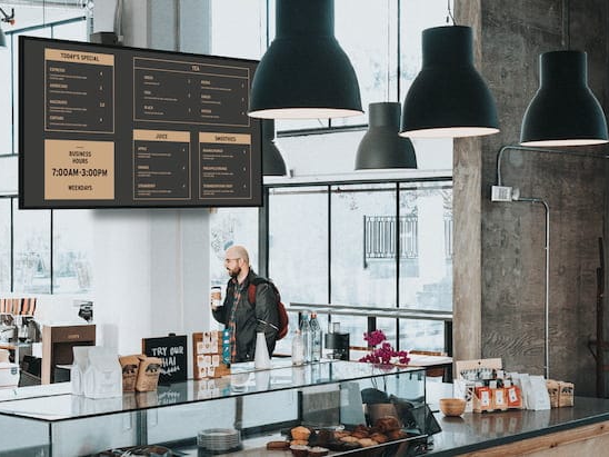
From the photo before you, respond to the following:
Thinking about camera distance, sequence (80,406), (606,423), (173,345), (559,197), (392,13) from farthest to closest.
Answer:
1. (392,13)
2. (559,197)
3. (606,423)
4. (173,345)
5. (80,406)

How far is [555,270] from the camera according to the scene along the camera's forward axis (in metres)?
8.02

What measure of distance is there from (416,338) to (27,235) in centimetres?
716

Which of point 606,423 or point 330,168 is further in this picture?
point 330,168

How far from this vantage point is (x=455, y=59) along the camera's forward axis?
4201mm

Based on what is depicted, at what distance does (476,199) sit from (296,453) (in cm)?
379

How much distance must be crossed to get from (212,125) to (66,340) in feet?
5.18

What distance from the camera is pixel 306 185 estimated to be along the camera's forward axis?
1274 cm

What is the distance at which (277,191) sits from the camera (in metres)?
13.2

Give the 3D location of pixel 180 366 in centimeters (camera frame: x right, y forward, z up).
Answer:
(-48, 420, -54)

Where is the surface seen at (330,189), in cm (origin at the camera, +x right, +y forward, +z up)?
(30, 1253, 45)

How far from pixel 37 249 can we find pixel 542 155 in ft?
32.5

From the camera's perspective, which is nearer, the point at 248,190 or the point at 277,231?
the point at 248,190

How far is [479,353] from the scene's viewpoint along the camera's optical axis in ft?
23.9

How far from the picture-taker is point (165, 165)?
498 centimetres

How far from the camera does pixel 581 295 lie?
8276mm

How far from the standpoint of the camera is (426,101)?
418 centimetres

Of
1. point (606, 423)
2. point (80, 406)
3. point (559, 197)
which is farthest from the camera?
point (559, 197)

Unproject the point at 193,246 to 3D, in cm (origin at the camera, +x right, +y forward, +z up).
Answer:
(-57, 554, -9)

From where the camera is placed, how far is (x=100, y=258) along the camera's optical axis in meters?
5.42

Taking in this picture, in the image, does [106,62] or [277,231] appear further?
[277,231]

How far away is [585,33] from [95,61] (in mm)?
4913

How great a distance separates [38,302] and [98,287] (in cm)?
896
